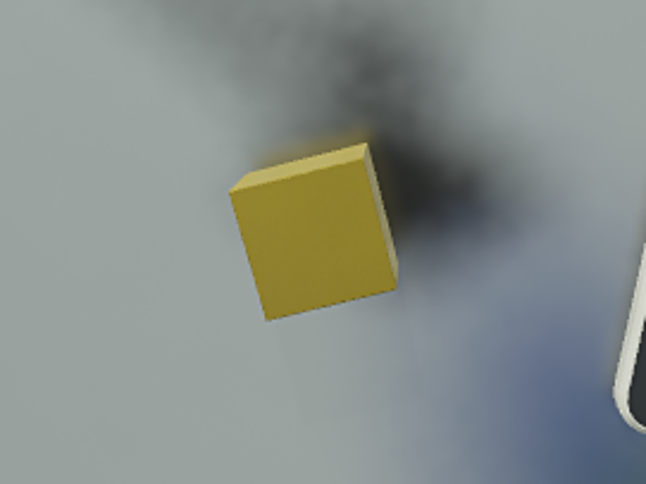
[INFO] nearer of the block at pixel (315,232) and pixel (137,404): the block at pixel (315,232)
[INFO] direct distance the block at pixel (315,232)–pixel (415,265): 40 millimetres
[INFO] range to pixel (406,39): 245 millimetres
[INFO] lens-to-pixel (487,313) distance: 256 millimetres
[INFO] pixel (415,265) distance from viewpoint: 255 millimetres
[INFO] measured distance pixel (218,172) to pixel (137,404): 64 millimetres
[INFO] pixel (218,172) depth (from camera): 254 millimetres
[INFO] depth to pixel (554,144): 247 millimetres
